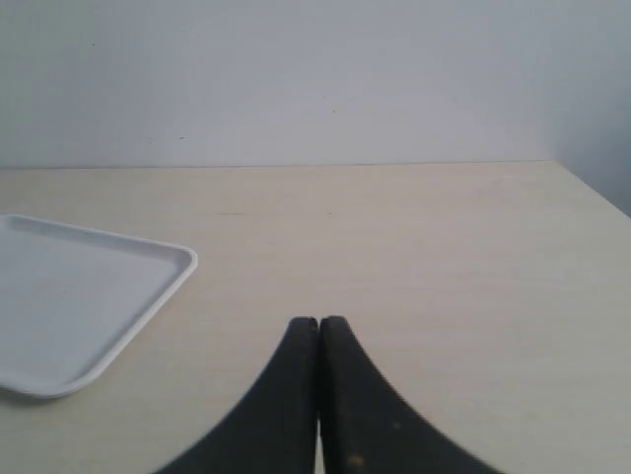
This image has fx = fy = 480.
Query: how about pixel (349, 142), is it farther than 2000 millimeters from the camera
Result: No.
Query: In terms of depth, which comes first from the camera: the tray located at (68, 287) or pixel (478, 78)? Answer in a sentence.
Result: Of the tray located at (68, 287) and pixel (478, 78), the lower depth value goes to the tray located at (68, 287).
Query: How far is pixel (349, 142) away from the tray located at (68, 287)? Measure in mm. Answer in a sentence.
Result: A string stretched from pixel (349, 142) to the tray located at (68, 287) would measure 409 millimeters.
